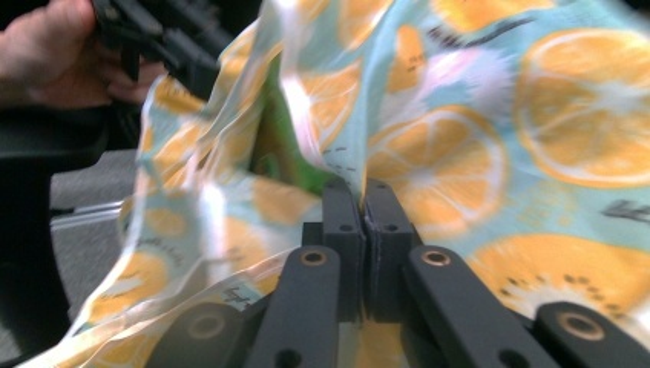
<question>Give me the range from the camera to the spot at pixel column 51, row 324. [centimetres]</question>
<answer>~38.8 centimetres</answer>
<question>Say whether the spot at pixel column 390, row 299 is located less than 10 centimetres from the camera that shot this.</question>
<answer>yes</answer>
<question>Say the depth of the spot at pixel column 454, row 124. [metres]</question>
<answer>~0.125 metres</answer>
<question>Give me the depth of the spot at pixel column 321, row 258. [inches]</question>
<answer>~2.8 inches</answer>
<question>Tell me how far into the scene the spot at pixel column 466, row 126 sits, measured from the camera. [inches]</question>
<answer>~4.9 inches</answer>
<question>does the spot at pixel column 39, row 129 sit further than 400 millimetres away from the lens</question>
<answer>no</answer>
